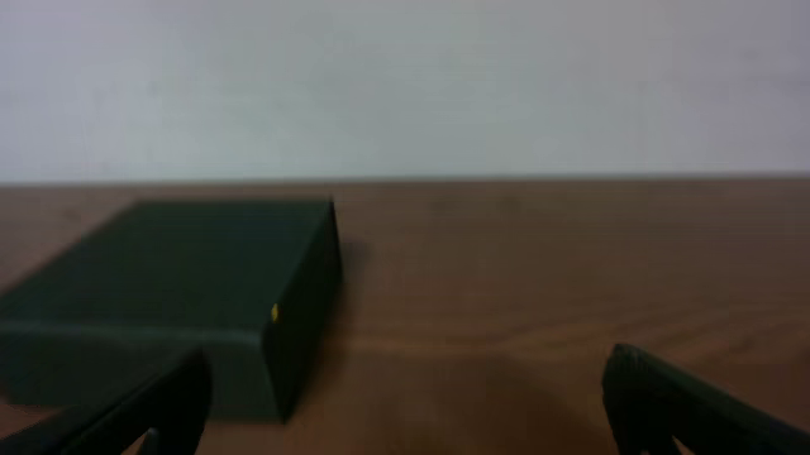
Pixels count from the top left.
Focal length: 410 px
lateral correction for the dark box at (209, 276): left
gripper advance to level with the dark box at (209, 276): 173mm
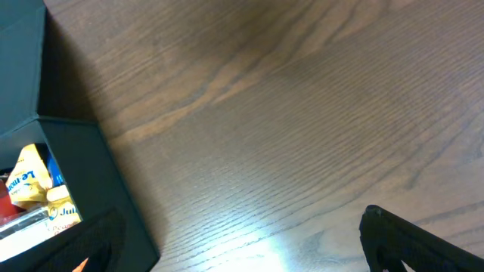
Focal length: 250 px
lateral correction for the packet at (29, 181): left
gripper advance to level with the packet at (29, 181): 138mm
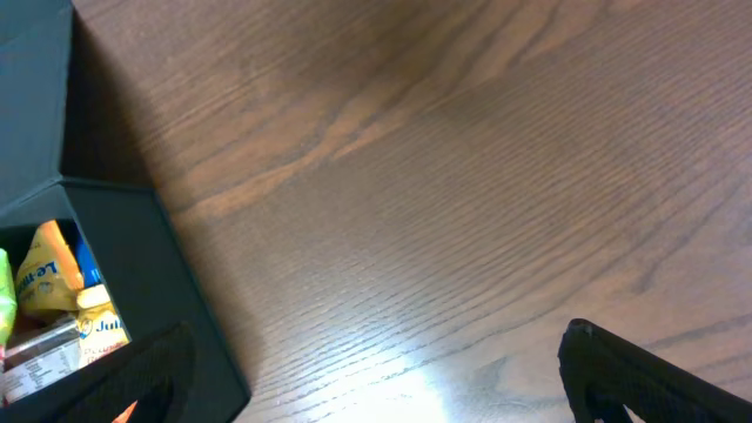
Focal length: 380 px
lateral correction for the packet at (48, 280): left
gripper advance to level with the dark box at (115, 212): 153mm
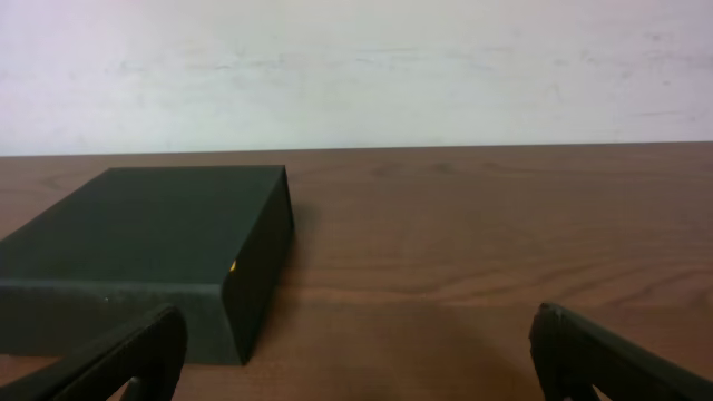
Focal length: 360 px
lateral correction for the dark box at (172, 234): left
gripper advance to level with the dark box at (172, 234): 174mm
